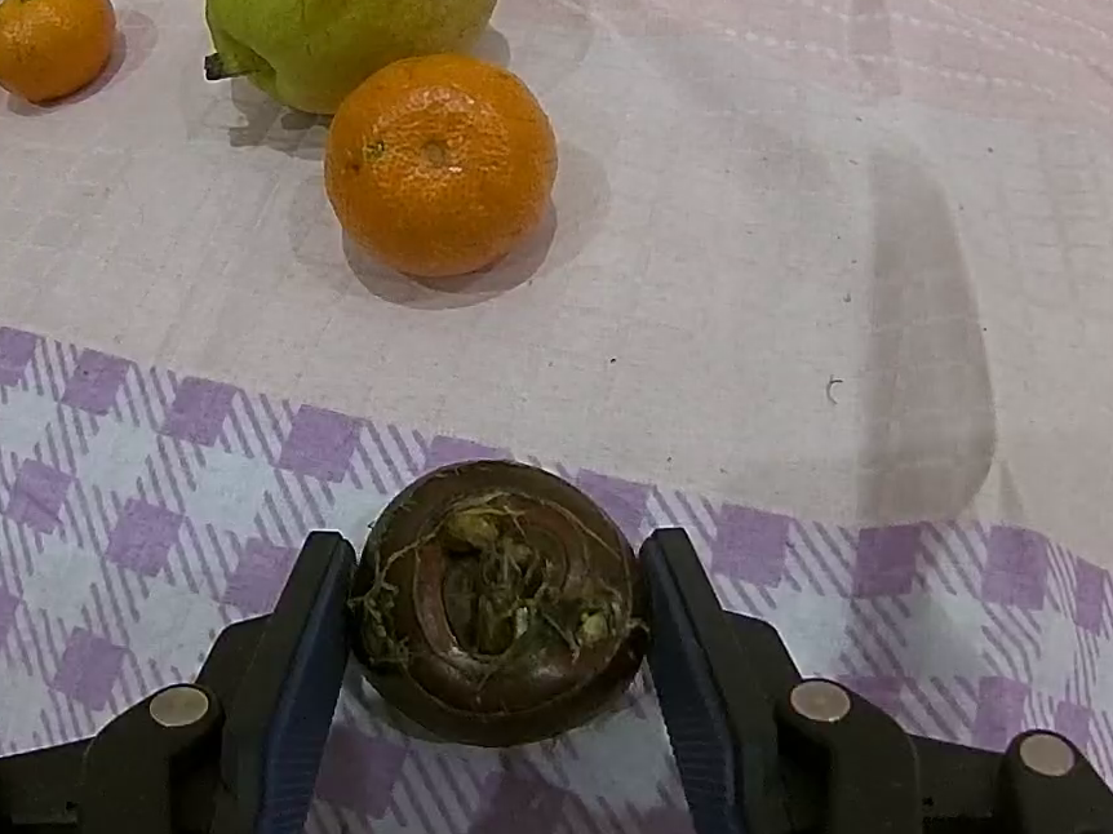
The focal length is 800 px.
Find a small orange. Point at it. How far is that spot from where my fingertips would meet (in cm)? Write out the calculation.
Where the fingertips would meet: at (499, 569), depth ≈ 12.9 cm
Small orange: at (437, 152), depth ≈ 13.0 cm
Forward = object depth - fingertip depth = 13.0 - 12.9 = 0.1 cm
Right of the fingertips ≈ -1.0 cm
Down from the fingertips ≈ -6.9 cm
Distance = sqrt(forward^2 + right^2 + down^2) = sqrt(0.1^2 + (-1.0)^2 + (-6.9)^2) = 7.0 cm
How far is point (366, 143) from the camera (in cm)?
13.2
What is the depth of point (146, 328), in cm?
15.1
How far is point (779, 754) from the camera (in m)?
0.071
